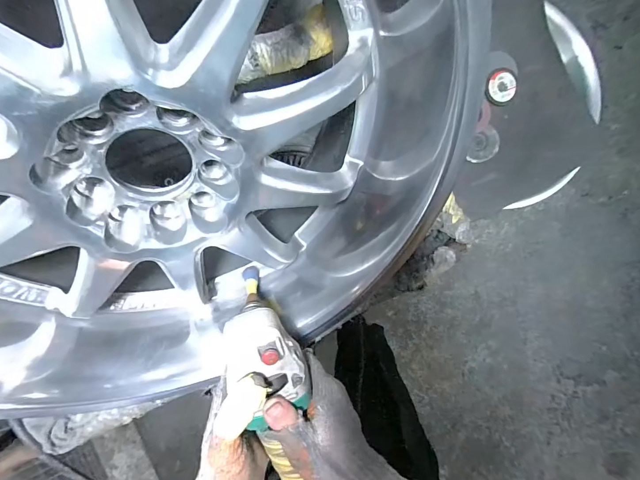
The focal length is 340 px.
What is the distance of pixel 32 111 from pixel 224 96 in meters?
0.107

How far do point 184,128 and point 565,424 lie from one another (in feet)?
4.958

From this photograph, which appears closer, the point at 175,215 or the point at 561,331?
the point at 175,215

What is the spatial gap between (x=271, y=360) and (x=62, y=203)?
0.196 meters

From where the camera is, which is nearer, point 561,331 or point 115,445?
point 115,445

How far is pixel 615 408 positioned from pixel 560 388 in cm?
18.7

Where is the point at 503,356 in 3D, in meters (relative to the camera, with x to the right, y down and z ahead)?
(0.622, 0.394, 1.139)

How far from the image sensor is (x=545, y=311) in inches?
45.59

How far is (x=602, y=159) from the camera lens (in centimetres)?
107.4

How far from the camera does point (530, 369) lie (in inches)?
45.88

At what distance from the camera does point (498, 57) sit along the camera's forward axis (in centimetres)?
71.8

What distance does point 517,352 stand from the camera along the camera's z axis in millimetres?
1163

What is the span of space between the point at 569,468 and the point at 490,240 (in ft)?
2.787

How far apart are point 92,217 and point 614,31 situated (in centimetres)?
154.1

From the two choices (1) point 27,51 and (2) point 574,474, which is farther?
(2) point 574,474

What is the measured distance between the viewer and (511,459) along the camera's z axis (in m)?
1.168

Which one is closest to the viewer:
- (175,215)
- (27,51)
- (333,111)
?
(27,51)

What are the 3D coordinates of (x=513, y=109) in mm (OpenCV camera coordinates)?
(420, -283, 729)

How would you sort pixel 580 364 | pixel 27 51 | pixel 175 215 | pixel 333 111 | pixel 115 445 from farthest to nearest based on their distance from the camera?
pixel 580 364 > pixel 115 445 > pixel 175 215 > pixel 333 111 > pixel 27 51

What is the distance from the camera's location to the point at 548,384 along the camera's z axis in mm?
1167

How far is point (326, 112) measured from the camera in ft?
0.859

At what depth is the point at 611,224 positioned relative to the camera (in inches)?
44.06

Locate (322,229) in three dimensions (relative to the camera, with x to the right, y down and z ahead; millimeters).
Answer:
(3, -13, 413)
